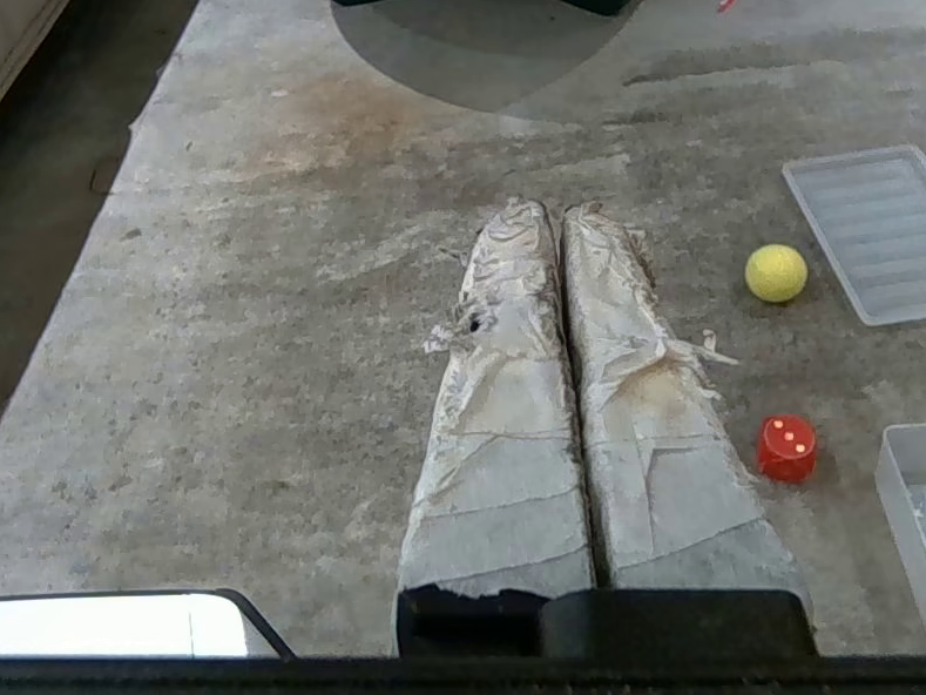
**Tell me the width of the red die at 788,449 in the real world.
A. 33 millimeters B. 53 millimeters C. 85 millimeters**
B

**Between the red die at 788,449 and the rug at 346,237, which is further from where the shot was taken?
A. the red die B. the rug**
B

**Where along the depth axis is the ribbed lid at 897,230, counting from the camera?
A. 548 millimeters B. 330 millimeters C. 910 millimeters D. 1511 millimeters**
C

